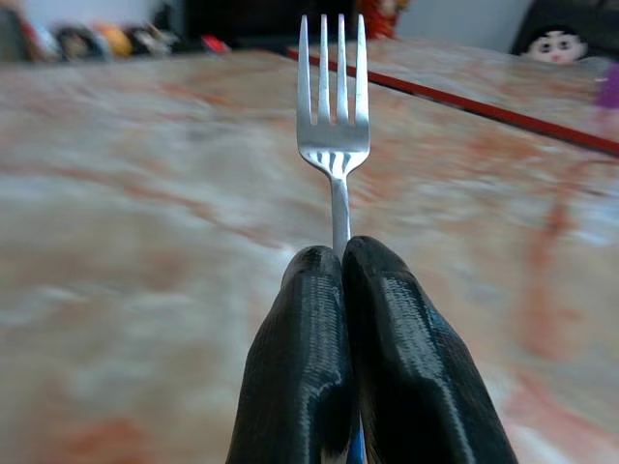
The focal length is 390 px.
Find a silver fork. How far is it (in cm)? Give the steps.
Position in the image: (336, 149)
Endpoints: (297, 136), (368, 136)
Size in pixels = 368 - 297 = 71 px
Actual size ~ 2.5 cm
Distance from the camera = focal length * actual size / size in pixels = 390 * 2.5 / 71 = 13.7 cm
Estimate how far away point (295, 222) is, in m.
0.330
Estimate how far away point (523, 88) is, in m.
0.906
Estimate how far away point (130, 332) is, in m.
0.220
